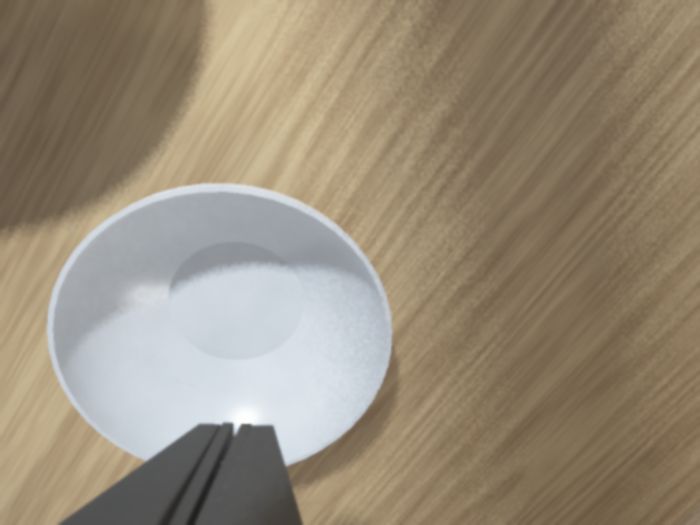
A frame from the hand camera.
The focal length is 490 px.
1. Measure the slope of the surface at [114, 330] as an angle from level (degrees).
43
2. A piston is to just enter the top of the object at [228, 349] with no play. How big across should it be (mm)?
119
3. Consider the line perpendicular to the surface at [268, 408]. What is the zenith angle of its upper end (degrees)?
43
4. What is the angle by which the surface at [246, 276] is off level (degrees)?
0
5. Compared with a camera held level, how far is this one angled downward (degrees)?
66
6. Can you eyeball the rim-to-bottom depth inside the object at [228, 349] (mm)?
36
